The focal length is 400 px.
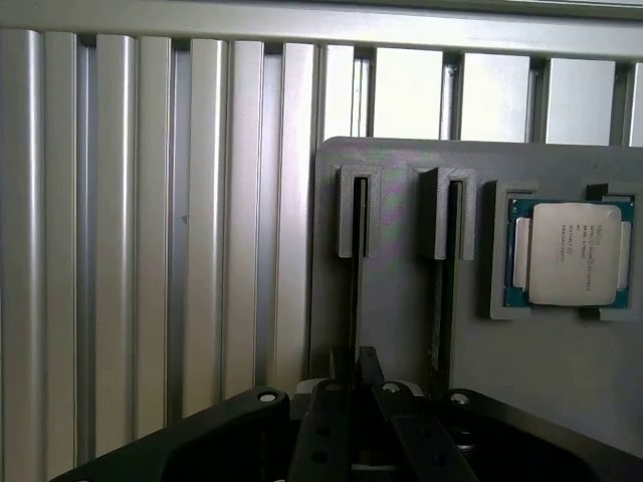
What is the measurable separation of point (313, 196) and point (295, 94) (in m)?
0.045

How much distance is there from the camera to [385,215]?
17.2 cm

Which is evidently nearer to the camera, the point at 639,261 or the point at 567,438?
the point at 567,438

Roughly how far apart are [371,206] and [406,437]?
87 millimetres

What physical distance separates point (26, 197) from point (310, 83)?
5.28 inches

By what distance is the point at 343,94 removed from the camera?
0.174 m

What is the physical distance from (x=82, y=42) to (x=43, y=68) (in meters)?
0.020

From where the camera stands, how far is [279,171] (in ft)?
0.579

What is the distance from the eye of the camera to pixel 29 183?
6.73 inches

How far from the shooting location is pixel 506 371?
0.578ft

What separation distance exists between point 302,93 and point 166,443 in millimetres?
144

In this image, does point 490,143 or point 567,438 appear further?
point 490,143

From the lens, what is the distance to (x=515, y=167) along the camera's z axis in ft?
0.563

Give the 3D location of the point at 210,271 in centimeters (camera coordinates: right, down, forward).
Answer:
(-4.9, 1.2, 17.6)

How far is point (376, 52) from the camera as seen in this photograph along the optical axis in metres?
0.173

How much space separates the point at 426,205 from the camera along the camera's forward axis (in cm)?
16.2

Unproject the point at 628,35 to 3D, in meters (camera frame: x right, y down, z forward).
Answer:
(0.139, -0.095, 0.177)

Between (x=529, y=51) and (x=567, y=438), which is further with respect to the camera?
(x=529, y=51)

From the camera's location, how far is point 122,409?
17.7 centimetres

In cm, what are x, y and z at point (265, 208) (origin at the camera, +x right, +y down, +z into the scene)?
(-2.5, -1.7, 17.7)
